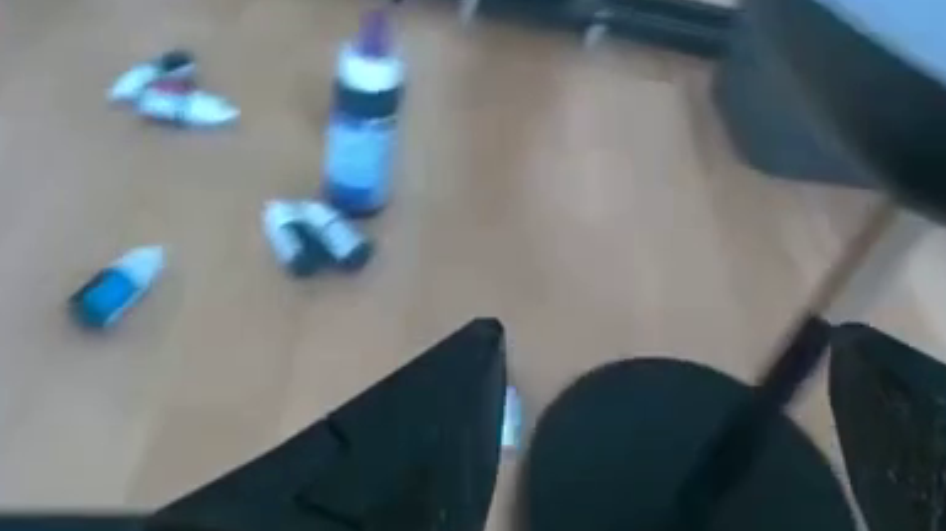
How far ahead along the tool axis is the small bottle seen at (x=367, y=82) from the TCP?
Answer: About 0.289 m, forward only.
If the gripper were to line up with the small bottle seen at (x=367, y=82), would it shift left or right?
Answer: Pretty sure it's left.
